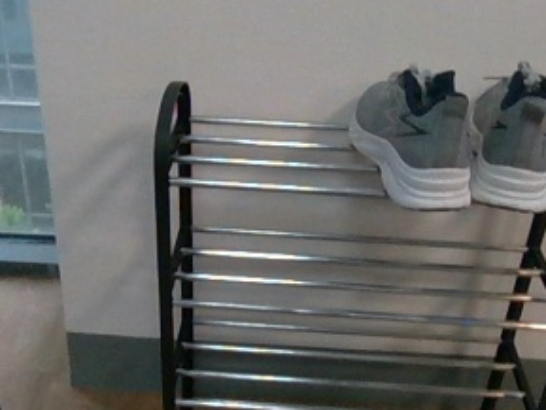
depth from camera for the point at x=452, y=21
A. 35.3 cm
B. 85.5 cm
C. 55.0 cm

B

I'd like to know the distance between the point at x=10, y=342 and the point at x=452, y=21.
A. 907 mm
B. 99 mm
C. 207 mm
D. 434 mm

A

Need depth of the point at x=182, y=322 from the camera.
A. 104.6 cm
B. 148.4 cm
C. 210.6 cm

A

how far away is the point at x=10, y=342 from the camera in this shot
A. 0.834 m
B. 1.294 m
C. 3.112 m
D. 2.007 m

B

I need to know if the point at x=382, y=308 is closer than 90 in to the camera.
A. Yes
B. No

A

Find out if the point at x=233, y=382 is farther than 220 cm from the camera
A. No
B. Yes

A

